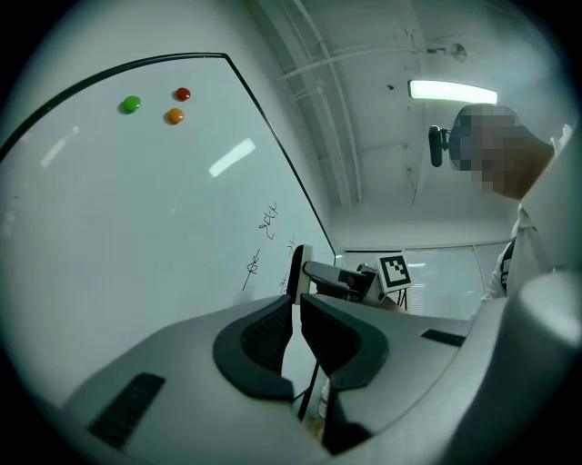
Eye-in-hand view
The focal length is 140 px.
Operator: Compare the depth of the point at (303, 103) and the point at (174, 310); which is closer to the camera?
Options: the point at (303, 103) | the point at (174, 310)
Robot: the point at (174, 310)
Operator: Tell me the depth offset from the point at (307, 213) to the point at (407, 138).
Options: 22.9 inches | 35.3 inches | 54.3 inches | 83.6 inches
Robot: 35.3 inches
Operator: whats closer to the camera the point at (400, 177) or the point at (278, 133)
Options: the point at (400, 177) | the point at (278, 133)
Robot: the point at (278, 133)
